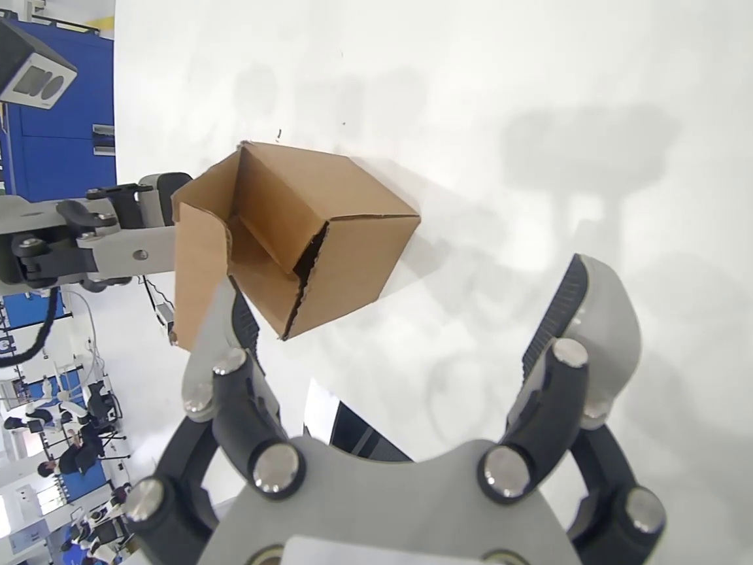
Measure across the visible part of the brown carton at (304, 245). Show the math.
Actual size ≈ 13.0 cm
Opposite edges: (176, 246), (405, 245)
Size in pixels = √((405 − 176)² + (246 − 245)²) = 229 px
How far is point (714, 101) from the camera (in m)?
0.119
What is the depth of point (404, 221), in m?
0.192
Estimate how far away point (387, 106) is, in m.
0.206
